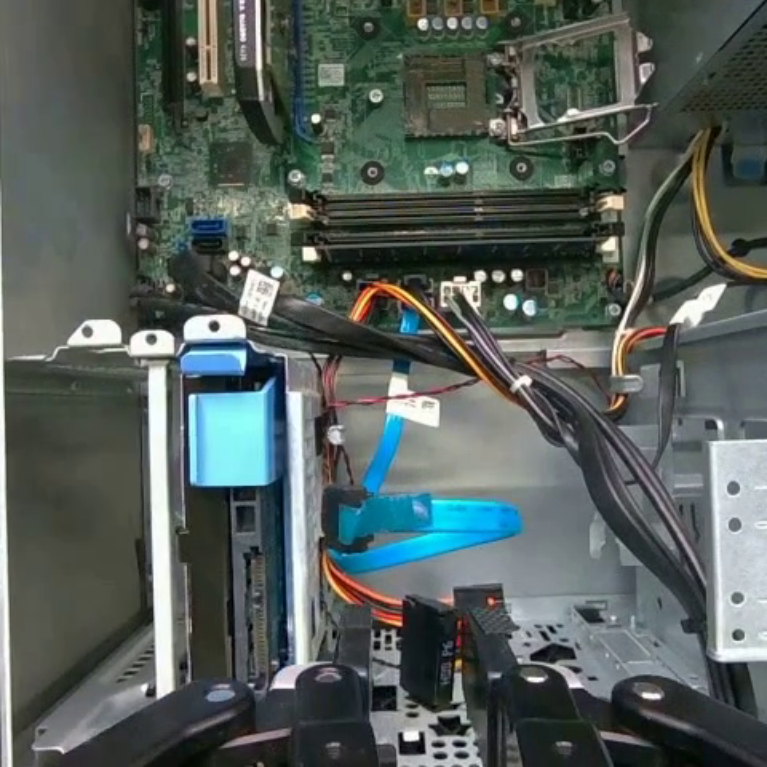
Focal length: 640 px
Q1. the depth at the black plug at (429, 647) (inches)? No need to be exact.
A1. 6

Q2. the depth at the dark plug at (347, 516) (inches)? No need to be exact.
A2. 10

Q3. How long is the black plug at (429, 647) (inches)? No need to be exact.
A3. 1

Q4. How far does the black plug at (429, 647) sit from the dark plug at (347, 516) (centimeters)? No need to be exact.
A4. 10

